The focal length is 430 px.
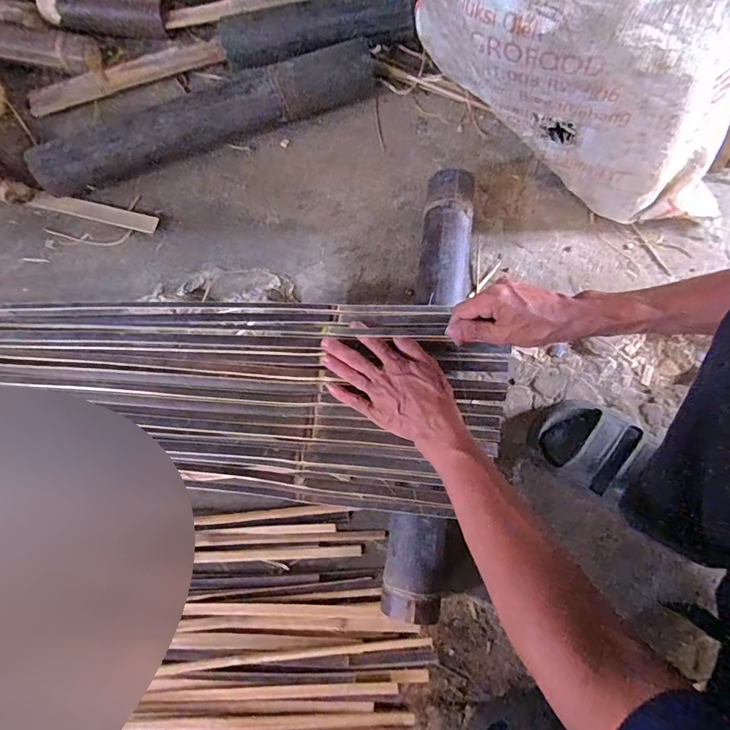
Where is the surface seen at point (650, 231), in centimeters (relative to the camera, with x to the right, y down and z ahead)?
(41.2, -19.2, 61.7)

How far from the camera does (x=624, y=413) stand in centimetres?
55.2

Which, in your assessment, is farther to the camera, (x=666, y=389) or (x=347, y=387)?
(x=666, y=389)

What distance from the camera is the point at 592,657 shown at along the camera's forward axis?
0.814 ft

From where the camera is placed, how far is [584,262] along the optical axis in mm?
608

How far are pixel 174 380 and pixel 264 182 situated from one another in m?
0.338

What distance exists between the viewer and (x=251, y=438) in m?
0.514

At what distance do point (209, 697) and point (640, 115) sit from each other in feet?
2.577

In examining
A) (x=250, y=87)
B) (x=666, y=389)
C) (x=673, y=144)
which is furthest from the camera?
(x=250, y=87)

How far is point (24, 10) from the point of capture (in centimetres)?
70.0

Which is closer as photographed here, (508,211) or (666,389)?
(666,389)

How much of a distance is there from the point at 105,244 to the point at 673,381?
83.2 centimetres

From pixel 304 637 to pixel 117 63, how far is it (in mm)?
897

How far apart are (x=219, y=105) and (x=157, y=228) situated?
20.5cm

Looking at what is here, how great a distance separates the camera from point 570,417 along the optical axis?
528mm

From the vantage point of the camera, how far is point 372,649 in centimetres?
49.1

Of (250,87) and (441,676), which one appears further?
(250,87)

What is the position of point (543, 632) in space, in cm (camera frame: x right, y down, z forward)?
(11.1, 16.6, 26.7)

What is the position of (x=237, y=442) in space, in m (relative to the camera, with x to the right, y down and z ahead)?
(-0.153, 0.093, 0.514)

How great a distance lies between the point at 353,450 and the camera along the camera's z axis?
0.497m

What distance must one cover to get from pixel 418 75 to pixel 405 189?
0.209 metres

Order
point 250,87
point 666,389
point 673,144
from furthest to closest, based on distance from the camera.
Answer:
point 250,87
point 666,389
point 673,144

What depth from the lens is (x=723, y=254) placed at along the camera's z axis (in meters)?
0.602
